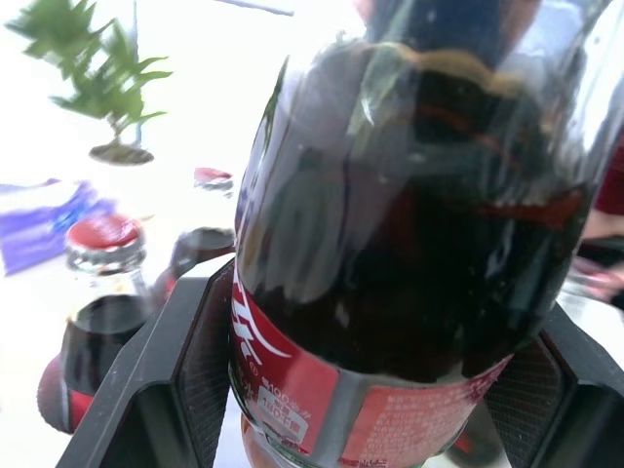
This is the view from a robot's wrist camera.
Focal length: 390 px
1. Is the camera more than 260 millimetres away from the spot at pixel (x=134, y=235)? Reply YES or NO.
NO.
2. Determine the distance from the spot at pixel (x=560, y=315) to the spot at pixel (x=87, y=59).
~557 millimetres.
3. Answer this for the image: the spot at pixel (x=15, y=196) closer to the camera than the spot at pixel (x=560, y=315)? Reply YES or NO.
NO.
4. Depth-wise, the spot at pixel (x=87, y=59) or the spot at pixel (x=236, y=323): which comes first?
The spot at pixel (x=236, y=323).
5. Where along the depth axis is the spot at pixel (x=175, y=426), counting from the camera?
~60 millimetres.
